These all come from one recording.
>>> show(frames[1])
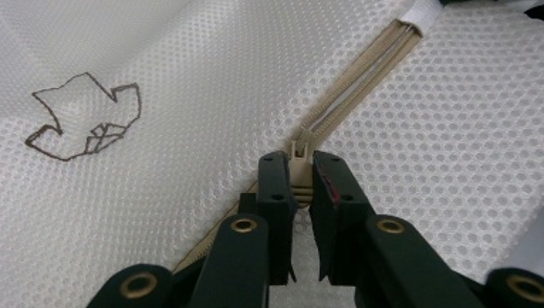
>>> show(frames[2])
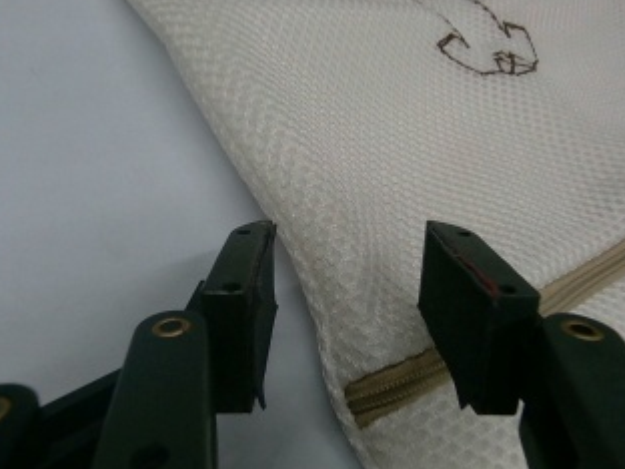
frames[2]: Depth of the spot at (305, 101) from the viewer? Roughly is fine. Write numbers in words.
fifteen centimetres
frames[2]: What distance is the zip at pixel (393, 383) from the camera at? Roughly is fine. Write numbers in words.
ten centimetres
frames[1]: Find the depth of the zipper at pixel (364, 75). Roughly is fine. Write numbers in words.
thirteen centimetres
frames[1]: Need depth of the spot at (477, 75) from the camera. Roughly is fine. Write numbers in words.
fourteen centimetres
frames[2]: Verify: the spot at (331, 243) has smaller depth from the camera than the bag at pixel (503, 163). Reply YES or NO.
YES
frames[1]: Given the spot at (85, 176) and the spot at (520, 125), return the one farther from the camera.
the spot at (85, 176)
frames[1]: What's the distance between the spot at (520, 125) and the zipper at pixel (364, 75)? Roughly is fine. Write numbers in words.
six centimetres
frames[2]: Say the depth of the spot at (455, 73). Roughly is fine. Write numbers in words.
nineteen centimetres
